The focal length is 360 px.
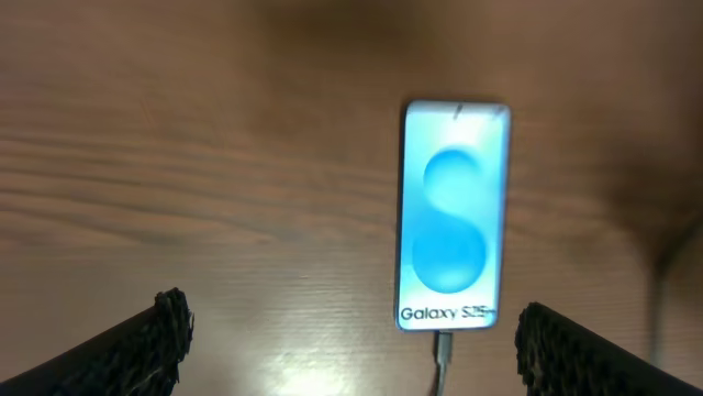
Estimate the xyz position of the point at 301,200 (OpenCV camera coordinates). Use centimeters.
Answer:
(-3.5, 0.2, 23.7)

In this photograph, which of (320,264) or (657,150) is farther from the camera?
(657,150)

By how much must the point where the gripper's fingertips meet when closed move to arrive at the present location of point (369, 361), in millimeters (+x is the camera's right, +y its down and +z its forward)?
(12, 83, 159)

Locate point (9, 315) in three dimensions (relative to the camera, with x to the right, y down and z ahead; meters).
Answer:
(-0.213, 0.072, 0.219)

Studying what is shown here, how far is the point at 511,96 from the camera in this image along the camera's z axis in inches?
9.83

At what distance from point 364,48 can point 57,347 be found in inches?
10.77

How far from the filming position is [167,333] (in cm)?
9.0

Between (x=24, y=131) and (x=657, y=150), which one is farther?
(x=657, y=150)

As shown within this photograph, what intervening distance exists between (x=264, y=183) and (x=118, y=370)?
0.546 feet

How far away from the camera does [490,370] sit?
0.27 meters

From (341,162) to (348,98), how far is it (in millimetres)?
42

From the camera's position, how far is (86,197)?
21.8 centimetres

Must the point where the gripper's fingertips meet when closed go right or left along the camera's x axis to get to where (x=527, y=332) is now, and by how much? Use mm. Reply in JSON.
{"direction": "right", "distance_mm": 47}

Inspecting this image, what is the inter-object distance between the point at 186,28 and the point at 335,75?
9.5cm

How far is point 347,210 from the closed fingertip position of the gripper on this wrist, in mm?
148

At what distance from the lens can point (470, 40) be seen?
0.794 ft

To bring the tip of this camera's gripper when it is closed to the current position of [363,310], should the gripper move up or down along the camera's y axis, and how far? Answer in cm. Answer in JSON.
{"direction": "down", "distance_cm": 4.5}

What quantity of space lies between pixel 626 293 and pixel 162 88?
1.204 ft

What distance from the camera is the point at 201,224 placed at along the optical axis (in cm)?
22.9

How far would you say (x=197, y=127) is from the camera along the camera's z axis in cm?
22.3

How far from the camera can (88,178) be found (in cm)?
21.8

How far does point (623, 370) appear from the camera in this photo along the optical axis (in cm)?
6.3

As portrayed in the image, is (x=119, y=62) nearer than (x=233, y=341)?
Yes

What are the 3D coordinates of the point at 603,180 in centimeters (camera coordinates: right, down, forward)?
(18.8, -1.3, 26.6)

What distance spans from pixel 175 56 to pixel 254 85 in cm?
5.0
